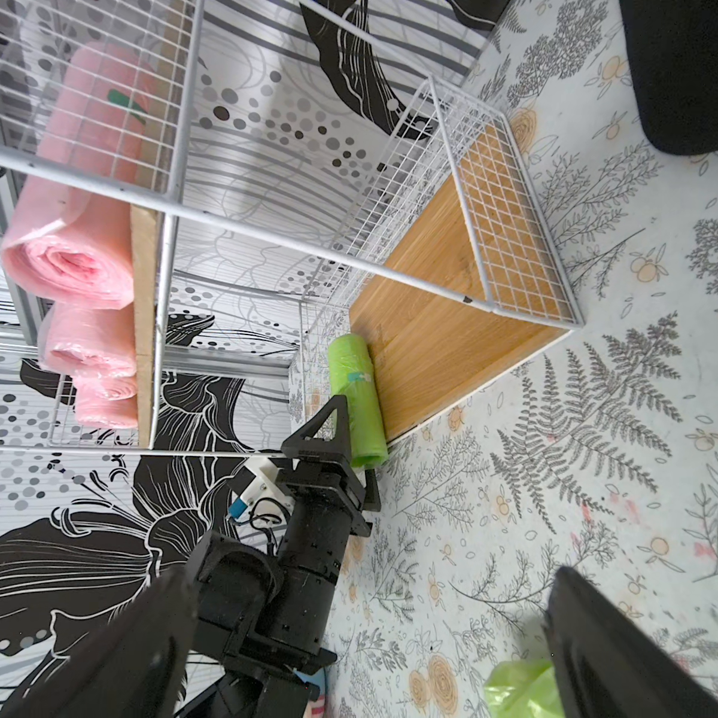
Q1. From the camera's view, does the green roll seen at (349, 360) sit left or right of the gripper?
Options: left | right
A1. left

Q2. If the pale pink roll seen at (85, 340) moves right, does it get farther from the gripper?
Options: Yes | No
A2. No

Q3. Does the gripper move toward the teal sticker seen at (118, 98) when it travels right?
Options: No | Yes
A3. No

